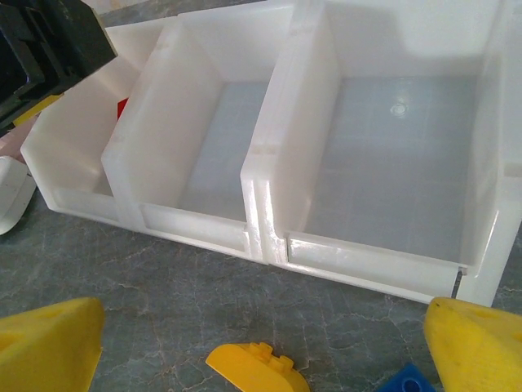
The gripper-frame move from the fingertips to the yellow brick at (255,367) is 1 cm to the left, 10 cm down and 5 cm forward.
Measured along the approach axis, the fingertips are short of the tray at (269,237) by 9 cm.
